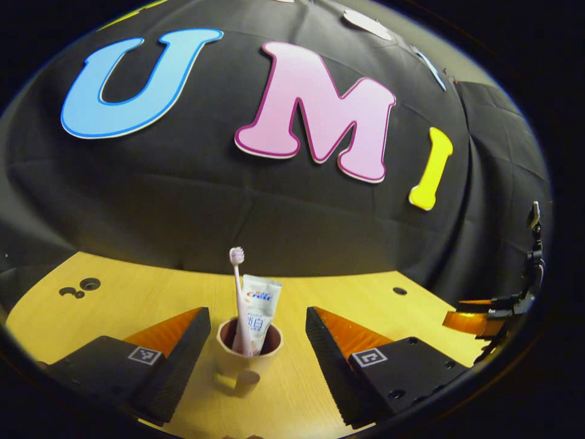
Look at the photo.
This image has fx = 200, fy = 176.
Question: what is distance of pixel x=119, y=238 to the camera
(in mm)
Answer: That's 297 millimetres.

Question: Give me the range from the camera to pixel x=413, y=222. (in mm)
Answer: 576 millimetres.

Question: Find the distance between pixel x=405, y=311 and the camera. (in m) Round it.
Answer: Roughly 0.41 metres from the viewpoint.

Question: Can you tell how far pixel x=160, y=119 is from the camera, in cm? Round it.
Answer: About 24 centimetres.

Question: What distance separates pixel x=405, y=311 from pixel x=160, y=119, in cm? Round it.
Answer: Approximately 74 centimetres.

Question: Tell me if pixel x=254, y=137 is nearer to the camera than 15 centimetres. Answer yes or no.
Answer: no

